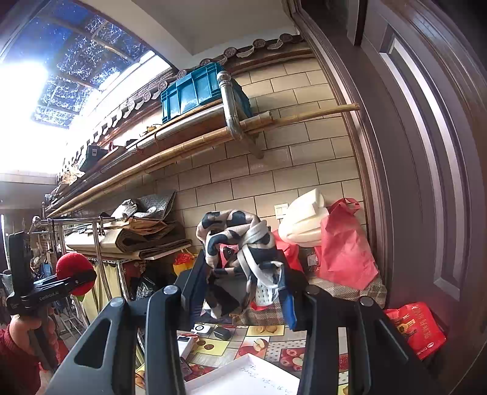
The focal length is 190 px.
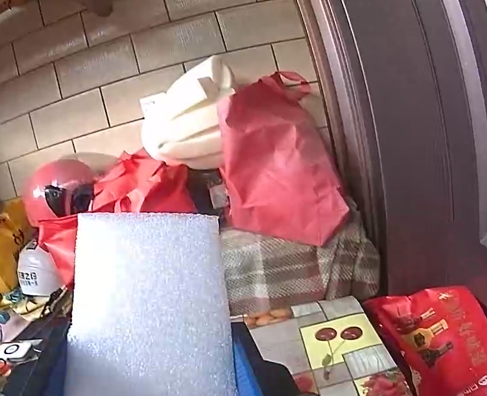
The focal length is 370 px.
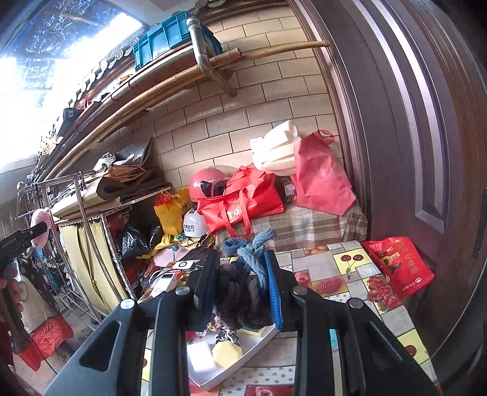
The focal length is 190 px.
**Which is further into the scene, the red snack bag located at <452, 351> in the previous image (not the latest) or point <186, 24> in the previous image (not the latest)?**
Point <186, 24> in the previous image (not the latest), it's more distant.

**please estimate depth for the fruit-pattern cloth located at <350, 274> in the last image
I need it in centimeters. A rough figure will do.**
Estimated at 50 centimetres.

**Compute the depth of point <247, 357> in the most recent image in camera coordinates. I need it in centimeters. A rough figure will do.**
Roughly 31 centimetres from the viewpoint.

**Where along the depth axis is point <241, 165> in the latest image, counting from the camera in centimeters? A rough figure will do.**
Close to 116 centimetres.

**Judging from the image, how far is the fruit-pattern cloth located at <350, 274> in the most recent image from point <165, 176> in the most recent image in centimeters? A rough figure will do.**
Straight line: 128 centimetres.

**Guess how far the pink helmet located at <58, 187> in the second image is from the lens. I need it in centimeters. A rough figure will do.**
Roughly 92 centimetres.

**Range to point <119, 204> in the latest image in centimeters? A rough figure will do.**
I'd say 84 centimetres.

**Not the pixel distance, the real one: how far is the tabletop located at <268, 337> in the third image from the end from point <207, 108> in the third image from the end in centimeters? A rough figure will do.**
Close to 100 centimetres.

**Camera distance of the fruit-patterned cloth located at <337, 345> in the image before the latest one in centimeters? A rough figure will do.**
The depth is 59 centimetres.

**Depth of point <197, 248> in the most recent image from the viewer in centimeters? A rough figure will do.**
101 centimetres, roughly.

